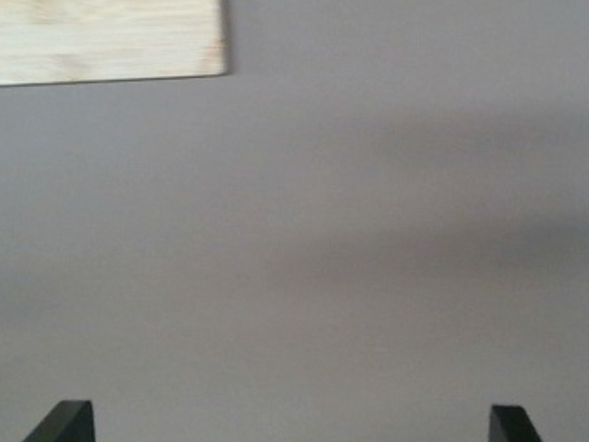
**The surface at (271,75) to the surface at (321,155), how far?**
6.4 cm

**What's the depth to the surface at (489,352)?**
49.0 cm

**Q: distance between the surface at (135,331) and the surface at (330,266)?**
14.9 cm

